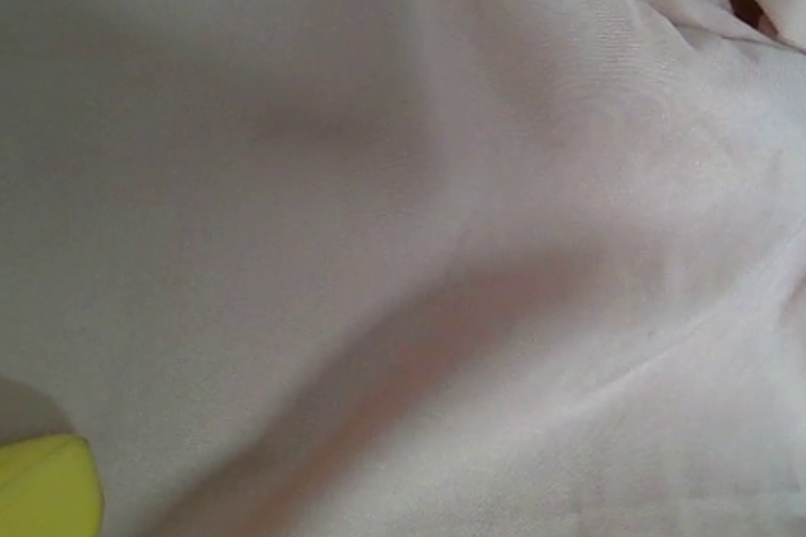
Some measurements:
Which way should you move, and how far in each direction, so you point directly at the pink cloth @ (428, 226) in centimeters? Answer in JSON. Positive means right and up.
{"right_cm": -0.5, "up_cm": 0.9}

What's the remaining forward stroke to the pink cloth @ (428, 226) in centimeters? Answer in JSON.
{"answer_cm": 5.5}

